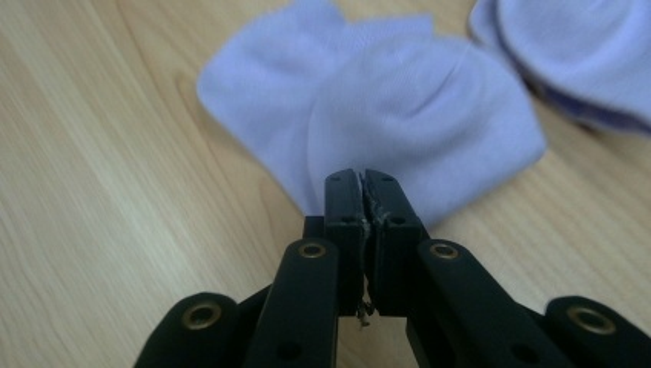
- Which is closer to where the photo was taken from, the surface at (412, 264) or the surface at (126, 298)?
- The surface at (412, 264)
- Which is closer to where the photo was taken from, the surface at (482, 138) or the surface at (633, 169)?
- The surface at (482, 138)
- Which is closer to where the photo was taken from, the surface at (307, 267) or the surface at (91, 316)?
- The surface at (307, 267)
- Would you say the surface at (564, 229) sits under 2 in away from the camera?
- No
